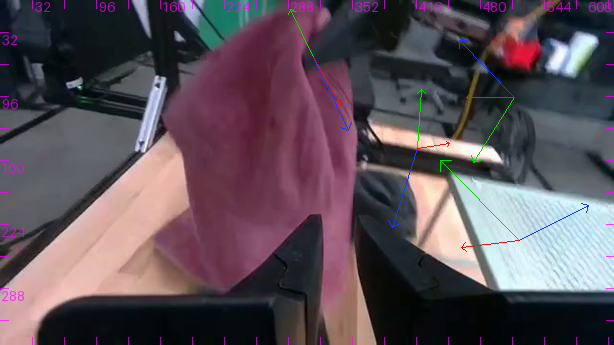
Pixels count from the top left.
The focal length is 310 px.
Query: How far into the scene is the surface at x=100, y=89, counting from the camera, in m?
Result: Roughly 0.71m from the viewpoint.
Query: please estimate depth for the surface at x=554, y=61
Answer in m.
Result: Somewhere near 1.94m.
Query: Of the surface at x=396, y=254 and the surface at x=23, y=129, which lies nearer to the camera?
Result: the surface at x=396, y=254
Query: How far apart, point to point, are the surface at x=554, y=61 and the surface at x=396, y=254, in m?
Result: Roughly 2.49m in a straight line.
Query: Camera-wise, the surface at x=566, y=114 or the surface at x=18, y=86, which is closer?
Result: It's the surface at x=18, y=86.
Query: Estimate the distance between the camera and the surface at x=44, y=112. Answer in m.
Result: I'd say 2.19m.
